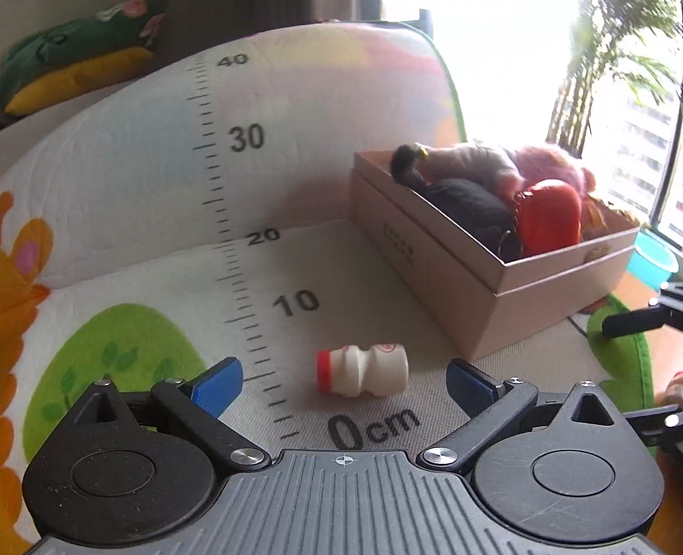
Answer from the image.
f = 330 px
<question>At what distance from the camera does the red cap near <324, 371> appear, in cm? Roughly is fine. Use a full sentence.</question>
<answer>The red cap near <324, 371> sits 15 cm from the camera.</answer>
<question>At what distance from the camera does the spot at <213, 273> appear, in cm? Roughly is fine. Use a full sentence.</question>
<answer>The spot at <213, 273> sits 25 cm from the camera.</answer>
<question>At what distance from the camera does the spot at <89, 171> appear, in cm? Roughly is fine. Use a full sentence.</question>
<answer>The spot at <89, 171> sits 22 cm from the camera.</answer>
